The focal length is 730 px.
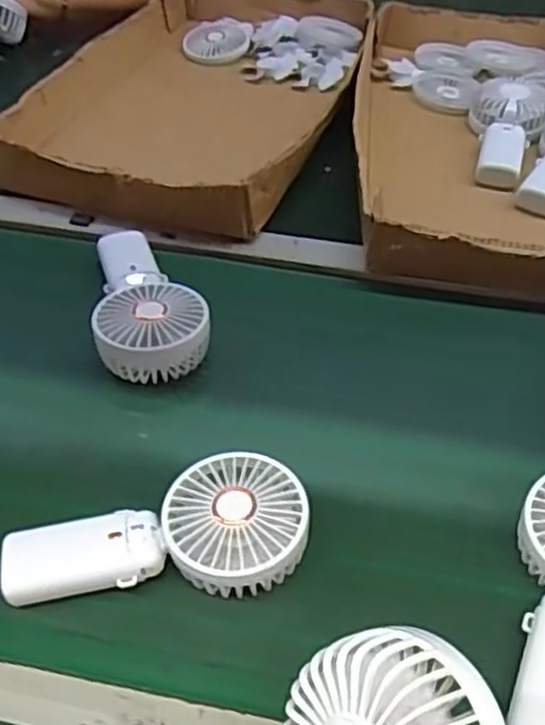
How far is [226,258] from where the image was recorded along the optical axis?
0.680m

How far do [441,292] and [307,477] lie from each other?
0.785 ft

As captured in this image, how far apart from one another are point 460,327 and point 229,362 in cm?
20.5

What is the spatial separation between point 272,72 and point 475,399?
0.556m

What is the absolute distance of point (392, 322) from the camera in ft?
2.090

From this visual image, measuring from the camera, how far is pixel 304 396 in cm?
57.6

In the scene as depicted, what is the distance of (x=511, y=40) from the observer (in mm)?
965

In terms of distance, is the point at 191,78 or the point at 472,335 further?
the point at 191,78

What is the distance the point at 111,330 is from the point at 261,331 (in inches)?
5.02

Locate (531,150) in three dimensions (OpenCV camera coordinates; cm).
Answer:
(28.1, -23.0, 80.9)

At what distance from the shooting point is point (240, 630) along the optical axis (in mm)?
435

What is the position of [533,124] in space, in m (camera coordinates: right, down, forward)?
(0.286, -0.260, 0.817)

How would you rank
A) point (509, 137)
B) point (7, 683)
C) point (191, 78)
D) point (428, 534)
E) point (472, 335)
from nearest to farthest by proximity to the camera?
1. point (7, 683)
2. point (428, 534)
3. point (472, 335)
4. point (509, 137)
5. point (191, 78)

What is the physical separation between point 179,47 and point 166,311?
0.565 meters

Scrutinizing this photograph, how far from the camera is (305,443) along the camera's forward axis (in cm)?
54.6

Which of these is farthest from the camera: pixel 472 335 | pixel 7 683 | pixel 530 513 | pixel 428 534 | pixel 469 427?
pixel 472 335

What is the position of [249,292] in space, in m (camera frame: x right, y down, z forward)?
(-0.020, -0.061, 0.649)

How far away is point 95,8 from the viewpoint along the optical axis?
1049mm

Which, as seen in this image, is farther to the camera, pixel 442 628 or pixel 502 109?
pixel 502 109

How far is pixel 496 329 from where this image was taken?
2.087 feet

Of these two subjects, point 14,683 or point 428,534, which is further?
point 428,534

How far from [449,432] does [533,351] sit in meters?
0.116

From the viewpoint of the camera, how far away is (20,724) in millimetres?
381
